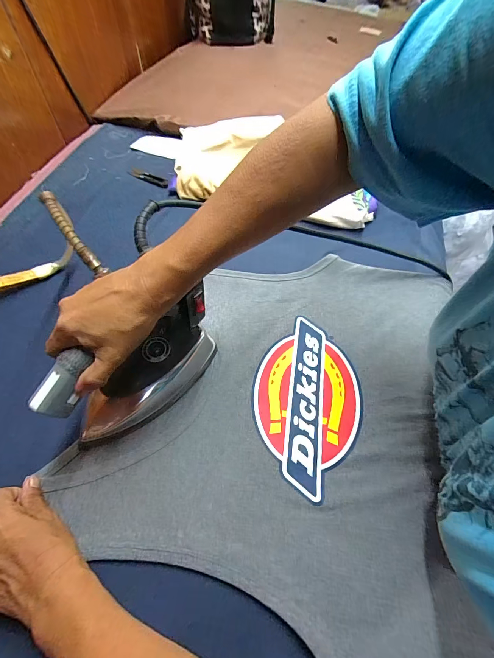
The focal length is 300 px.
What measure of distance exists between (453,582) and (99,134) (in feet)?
3.27

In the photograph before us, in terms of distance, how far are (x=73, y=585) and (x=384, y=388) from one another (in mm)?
375

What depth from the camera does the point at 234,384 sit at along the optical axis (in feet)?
1.25

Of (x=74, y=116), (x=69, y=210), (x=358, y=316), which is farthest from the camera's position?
(x=74, y=116)

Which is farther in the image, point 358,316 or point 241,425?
point 358,316

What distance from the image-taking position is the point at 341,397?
37.8 cm

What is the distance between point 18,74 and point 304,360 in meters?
0.72

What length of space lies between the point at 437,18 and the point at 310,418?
33.9 centimetres

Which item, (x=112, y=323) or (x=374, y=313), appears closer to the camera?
(x=112, y=323)

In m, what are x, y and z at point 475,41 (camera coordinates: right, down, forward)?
(0.113, -0.141, 0.154)

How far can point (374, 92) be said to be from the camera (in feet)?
0.64

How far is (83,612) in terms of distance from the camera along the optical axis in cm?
20.7

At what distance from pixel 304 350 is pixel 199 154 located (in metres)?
0.49

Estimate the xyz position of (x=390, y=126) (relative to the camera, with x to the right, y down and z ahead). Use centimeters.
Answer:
(9.2, -12.8, 19.6)

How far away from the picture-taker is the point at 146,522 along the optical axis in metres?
0.29

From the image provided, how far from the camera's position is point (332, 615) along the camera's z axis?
0.842 ft

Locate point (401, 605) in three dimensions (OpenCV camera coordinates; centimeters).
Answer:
(14.5, 25.9, 26.5)

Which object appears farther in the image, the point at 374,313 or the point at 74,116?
the point at 74,116

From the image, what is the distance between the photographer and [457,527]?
0.22 metres

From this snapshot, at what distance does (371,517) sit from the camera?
30.5 centimetres

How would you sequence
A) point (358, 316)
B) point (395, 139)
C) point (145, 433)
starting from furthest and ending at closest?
point (358, 316) → point (145, 433) → point (395, 139)

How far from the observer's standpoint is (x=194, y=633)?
0.805ft

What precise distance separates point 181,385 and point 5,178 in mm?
557
